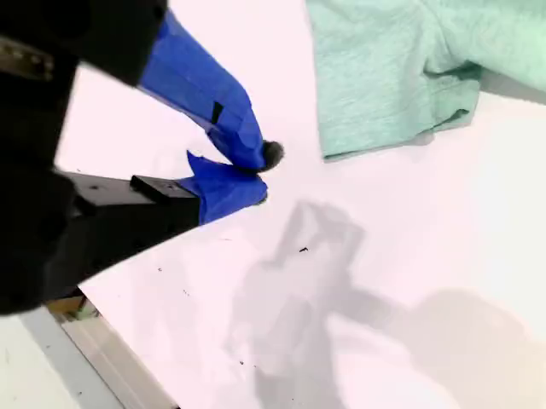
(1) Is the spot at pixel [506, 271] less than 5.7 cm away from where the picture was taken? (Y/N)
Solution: N.
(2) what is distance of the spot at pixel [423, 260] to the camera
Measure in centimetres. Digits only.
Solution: 15.5
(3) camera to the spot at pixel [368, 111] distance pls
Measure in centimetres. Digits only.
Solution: 17.4
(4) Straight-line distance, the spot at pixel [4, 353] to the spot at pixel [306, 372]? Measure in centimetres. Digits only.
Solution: 41.1
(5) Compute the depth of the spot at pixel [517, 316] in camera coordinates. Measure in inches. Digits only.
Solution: 5.3
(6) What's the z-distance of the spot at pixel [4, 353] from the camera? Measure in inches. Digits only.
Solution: 16.4
